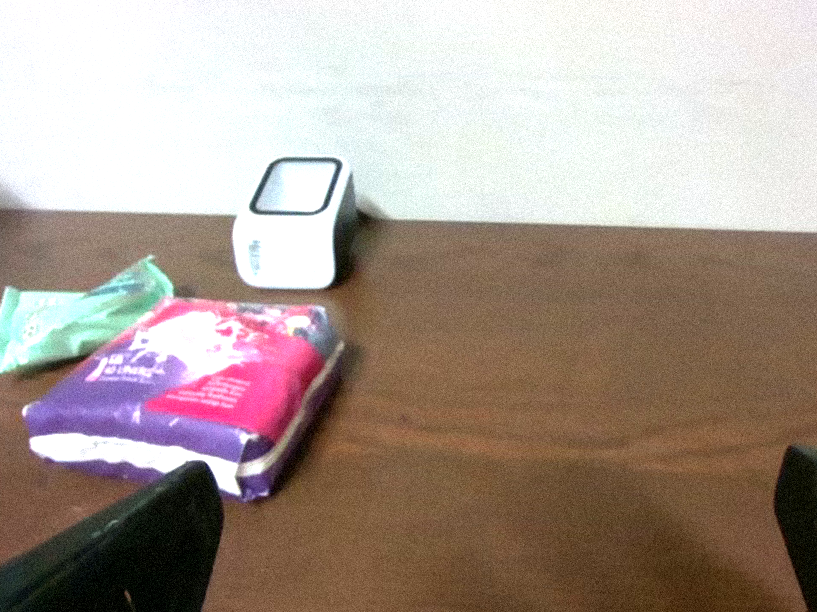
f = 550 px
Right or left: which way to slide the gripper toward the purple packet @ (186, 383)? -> Left
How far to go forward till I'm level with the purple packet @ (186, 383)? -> Approximately 17.5 cm
